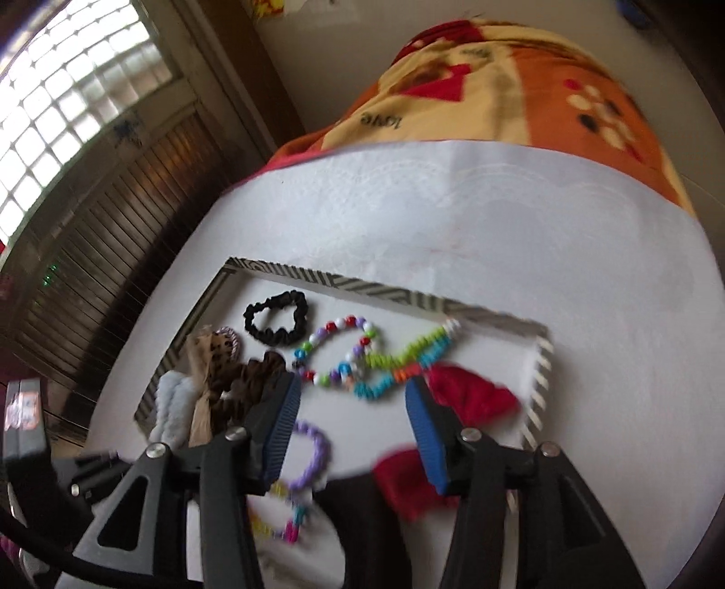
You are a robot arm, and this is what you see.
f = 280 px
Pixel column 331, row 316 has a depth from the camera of 10.1 inches.
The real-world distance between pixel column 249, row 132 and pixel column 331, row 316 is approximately 23.5 inches.
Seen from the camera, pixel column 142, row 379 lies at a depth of 11.7 inches.
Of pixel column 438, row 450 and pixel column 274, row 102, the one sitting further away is pixel column 274, row 102.
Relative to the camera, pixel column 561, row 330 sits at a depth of 7.0 inches.
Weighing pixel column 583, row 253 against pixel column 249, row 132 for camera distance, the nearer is pixel column 583, row 253.
